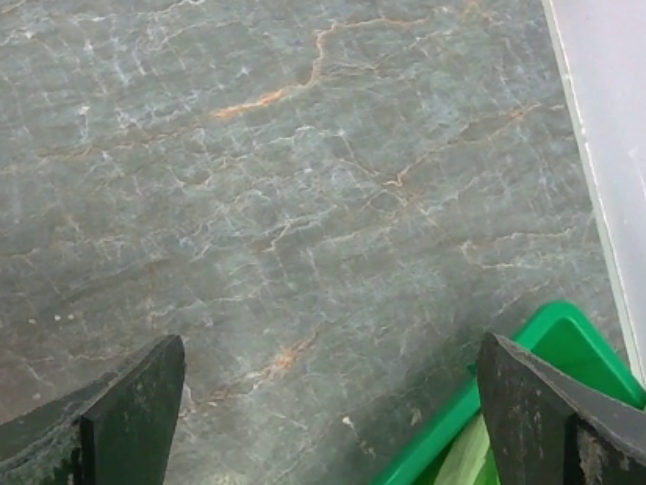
Input: How far is the surface at <130, 43> from where the picture was taken?
Output: It's roughly 40.9 centimeters from the lens.
Input: depth of the surface at <349, 53>
Output: About 45.6 centimeters from the camera.
Input: Can you tell how far the surface at <244, 185> is from the camera?
Output: Maybe 40.5 centimeters.
